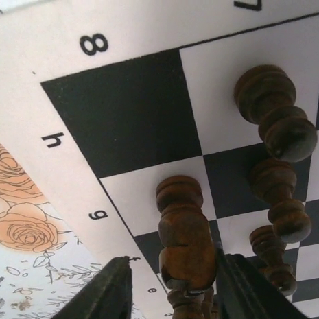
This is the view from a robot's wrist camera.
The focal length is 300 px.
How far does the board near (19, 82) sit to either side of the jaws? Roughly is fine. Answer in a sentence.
Relative to the jaws, the side-to-side position of the board near (19, 82) is 4 centimeters to the left.
